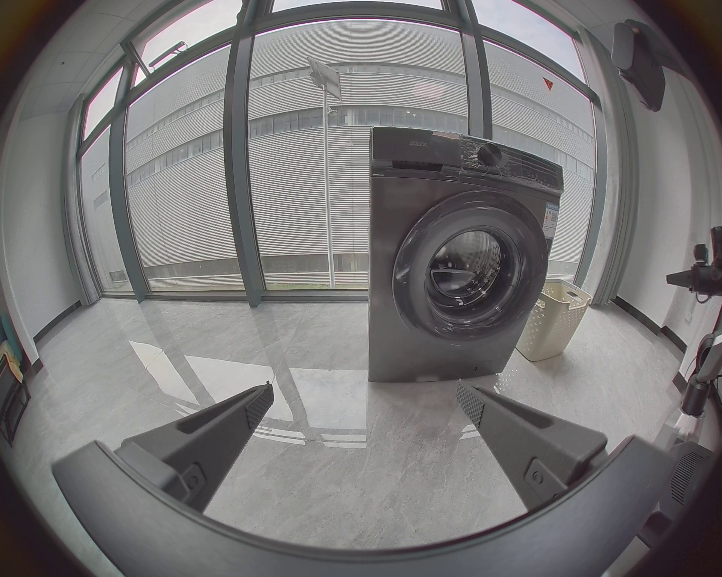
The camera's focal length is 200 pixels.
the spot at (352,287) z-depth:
139.5 centimeters.
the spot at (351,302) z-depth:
133.5 centimeters.
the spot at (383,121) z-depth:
92.5 centimeters.
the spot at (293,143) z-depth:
97.8 centimeters.
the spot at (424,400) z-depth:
64.6 centimeters.
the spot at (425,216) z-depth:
43.0 centimeters.
